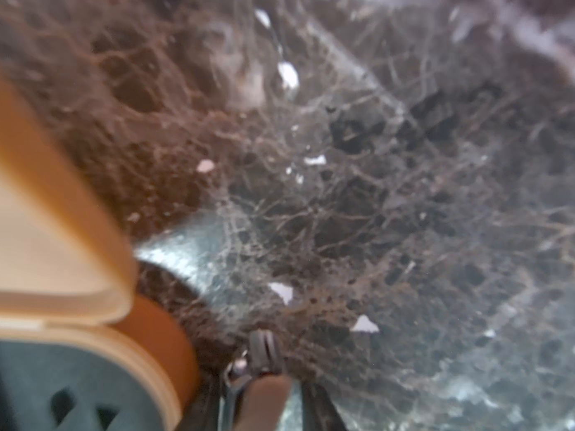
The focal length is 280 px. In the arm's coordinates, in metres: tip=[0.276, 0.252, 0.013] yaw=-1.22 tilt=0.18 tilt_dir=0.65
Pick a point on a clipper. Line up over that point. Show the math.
Clipper: pixel (253, 416)
Spot straight below the gripper: (260, 399)
Gap right in the image ≈ -0.001 m
Gap up in the image ≈ 0.007 m, ignoring height (the point only appears below the landing spot because of the viewpoint)
Image right, in the arm's axes = (cos(yaw), sin(yaw)) = (cos(-1.22), sin(-1.22)) = (0.344, -0.939)
Image up, in the arm's axes = (-sin(yaw), cos(yaw)) = (0.939, 0.344)
Move = gap right · image right + gap up · image up = -0.001 · (0.344, -0.939) + 0.007 · (0.939, 0.344) = (0.006, 0.003) m
Goal = tip + move = (0.276, 0.252) + (0.006, 0.003) = (0.282, 0.255) m
Length of the move = √(0.006² + 0.003²) = 0.007 m
Lined up before moving (within 0.02 m)? 0.007 < 0.02, so yes
